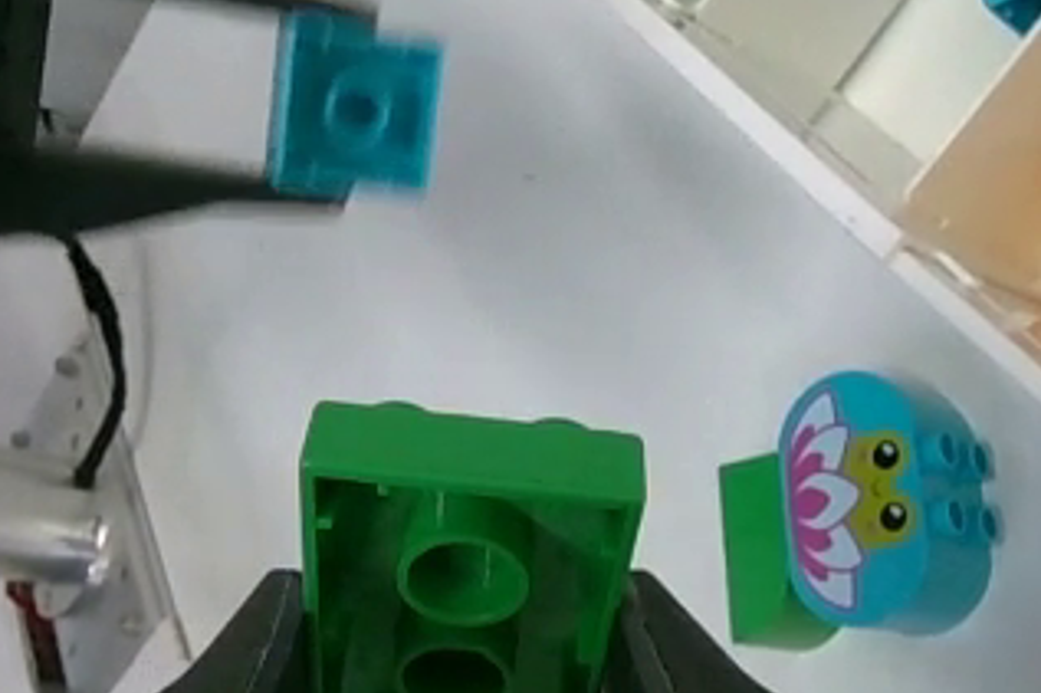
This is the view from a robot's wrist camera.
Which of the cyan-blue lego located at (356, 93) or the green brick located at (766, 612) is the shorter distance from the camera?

the cyan-blue lego

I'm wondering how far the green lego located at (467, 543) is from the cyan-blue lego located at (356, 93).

approximately 147 mm

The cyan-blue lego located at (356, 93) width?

approximately 31 mm

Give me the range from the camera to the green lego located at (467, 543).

approximately 120 mm

